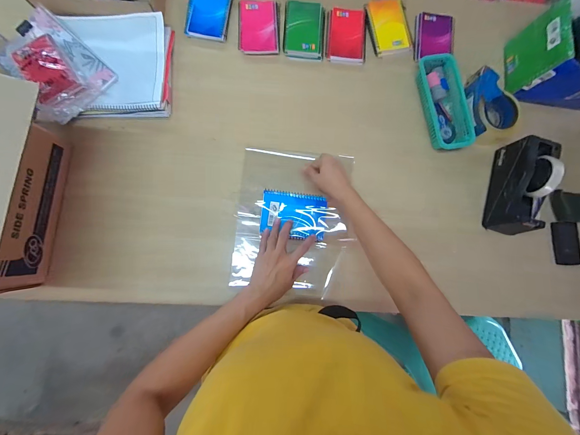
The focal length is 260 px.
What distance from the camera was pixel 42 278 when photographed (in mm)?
541

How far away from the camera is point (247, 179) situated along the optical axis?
61.0 centimetres

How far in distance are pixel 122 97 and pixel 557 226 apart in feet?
3.611

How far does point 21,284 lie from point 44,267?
4.9 centimetres

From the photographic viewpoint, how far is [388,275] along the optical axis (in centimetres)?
41.7

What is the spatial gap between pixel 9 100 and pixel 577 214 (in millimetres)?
1124

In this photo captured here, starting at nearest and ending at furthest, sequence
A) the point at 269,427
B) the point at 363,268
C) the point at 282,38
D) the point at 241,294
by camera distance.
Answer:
1. the point at 269,427
2. the point at 241,294
3. the point at 363,268
4. the point at 282,38

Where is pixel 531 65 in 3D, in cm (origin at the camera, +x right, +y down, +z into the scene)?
(57.8, -36.3, 62.1)

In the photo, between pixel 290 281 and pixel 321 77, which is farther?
pixel 321 77

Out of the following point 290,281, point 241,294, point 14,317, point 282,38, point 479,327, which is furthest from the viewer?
point 14,317

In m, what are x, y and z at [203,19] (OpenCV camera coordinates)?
(-0.204, -0.471, 0.623)

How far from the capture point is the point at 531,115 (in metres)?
0.711

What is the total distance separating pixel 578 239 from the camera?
2.153 ft

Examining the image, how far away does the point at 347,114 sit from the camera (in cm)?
72.9

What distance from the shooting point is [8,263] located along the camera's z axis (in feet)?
1.520

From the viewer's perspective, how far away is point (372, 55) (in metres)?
0.668

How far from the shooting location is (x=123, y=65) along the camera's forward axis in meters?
0.596

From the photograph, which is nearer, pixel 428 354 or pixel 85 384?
pixel 428 354

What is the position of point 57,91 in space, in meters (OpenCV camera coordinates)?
(-0.472, -0.256, 0.532)

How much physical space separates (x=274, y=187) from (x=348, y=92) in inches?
13.36

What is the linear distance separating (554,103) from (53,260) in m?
1.256

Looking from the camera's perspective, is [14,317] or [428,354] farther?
[14,317]

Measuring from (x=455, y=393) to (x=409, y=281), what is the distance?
0.162 metres
